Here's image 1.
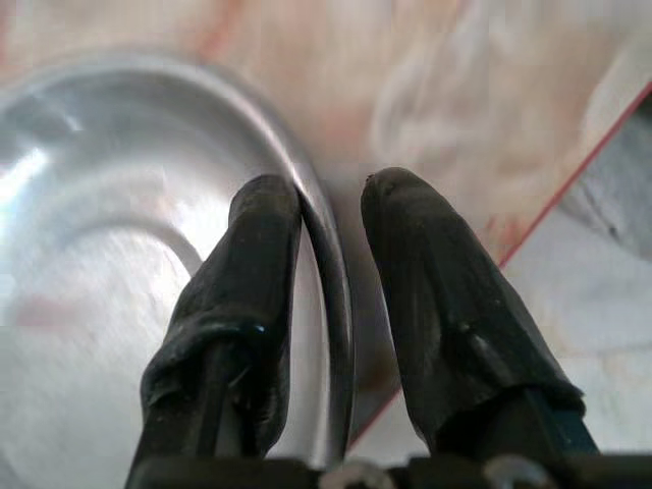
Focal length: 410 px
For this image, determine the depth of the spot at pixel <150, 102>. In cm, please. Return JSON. {"value_cm": 14.2}
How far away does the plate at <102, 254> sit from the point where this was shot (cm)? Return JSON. {"value_cm": 14.5}
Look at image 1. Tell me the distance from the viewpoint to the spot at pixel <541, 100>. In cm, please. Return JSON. {"value_cm": 11.9}
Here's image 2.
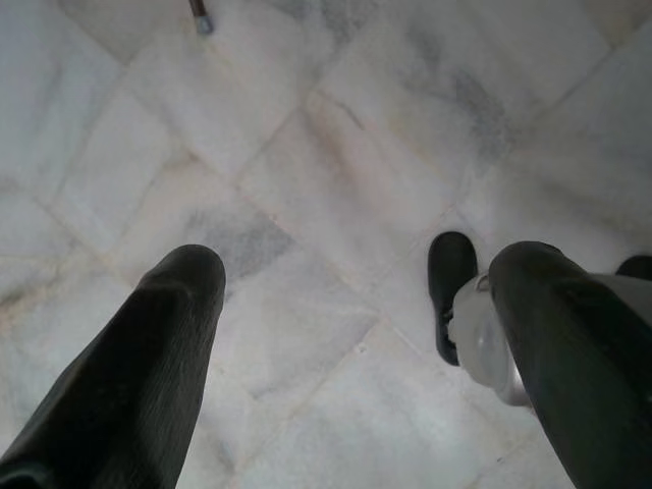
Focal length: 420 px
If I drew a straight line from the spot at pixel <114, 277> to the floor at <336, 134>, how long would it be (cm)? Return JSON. {"value_cm": 42.7}
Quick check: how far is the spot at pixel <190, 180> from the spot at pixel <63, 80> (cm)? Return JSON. {"value_cm": 27.4}
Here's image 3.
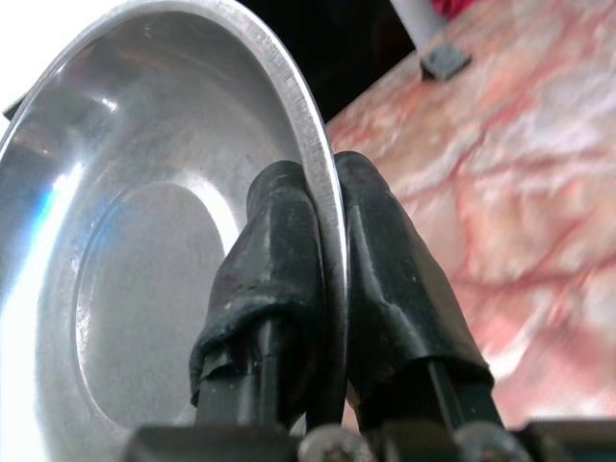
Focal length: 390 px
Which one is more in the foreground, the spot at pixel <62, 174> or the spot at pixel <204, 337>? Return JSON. {"value": "spot at pixel <204, 337>"}
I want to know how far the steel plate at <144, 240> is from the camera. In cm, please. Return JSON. {"value_cm": 14.9}
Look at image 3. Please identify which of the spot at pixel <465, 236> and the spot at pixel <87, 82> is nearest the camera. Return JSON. {"value": "spot at pixel <87, 82>"}
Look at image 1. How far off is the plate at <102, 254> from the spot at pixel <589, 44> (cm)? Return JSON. {"value_cm": 17.0}
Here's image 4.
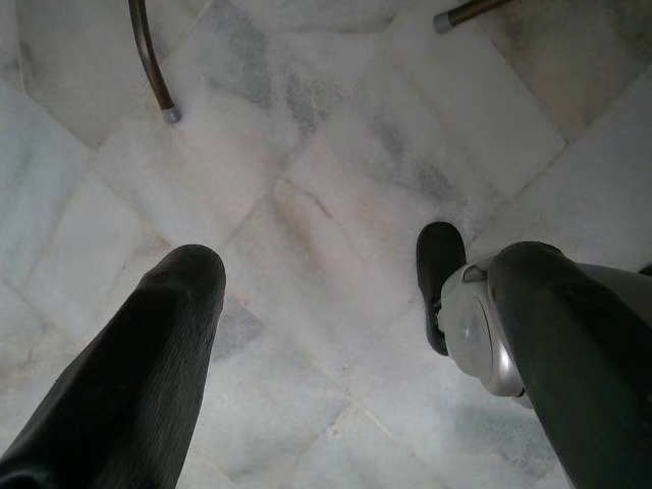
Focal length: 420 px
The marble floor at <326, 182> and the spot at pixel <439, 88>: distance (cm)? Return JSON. {"value_cm": 20.9}
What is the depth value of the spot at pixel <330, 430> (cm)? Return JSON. {"value_cm": 63.0}
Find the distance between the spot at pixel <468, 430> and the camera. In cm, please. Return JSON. {"value_cm": 60.4}
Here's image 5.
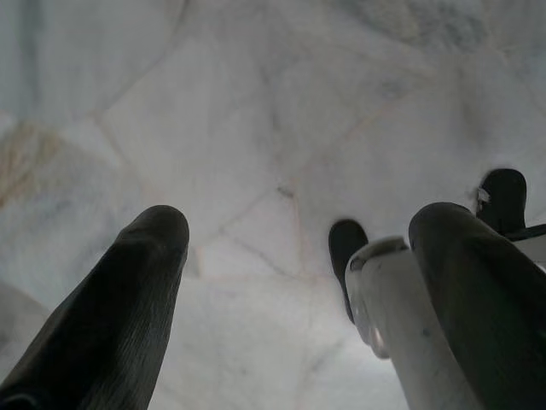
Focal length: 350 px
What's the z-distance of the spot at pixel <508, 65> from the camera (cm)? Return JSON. {"value_cm": 55.3}
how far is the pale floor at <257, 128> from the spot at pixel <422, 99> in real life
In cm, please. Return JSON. {"value_cm": 27.8}
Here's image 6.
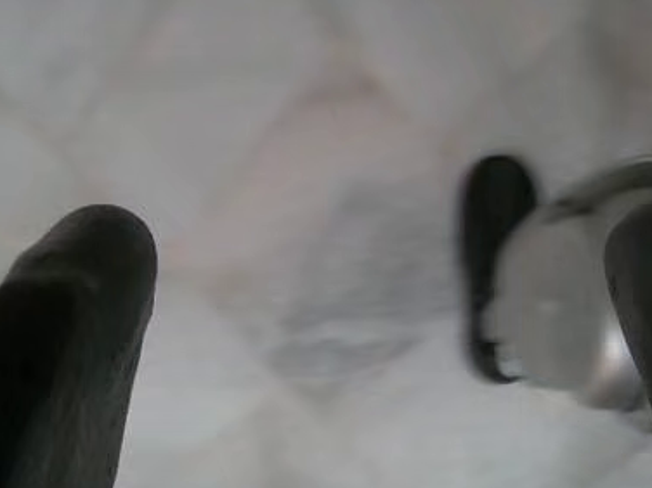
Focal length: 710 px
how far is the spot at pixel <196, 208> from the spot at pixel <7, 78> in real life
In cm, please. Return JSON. {"value_cm": 20.8}
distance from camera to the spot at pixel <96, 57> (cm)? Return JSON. {"value_cm": 61.1}
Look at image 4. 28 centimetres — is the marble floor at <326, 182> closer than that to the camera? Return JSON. {"value": false}
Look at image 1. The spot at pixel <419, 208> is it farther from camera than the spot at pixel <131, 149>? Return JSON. {"value": false}
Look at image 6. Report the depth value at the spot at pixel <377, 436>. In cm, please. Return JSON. {"value_cm": 62.4}
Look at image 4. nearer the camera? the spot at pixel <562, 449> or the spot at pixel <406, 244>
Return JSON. {"value": "spot at pixel <562, 449>"}
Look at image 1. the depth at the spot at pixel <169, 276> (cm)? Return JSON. {"value_cm": 13.4}
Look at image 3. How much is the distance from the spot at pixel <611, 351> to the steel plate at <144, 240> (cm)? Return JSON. {"value_cm": 23.4}
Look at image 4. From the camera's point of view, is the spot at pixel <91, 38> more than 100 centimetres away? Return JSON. {"value": false}
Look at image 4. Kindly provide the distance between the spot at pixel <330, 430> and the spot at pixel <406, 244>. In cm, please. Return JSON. {"value_cm": 30.4}
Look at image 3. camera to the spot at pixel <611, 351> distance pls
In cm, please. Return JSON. {"value_cm": 20.0}
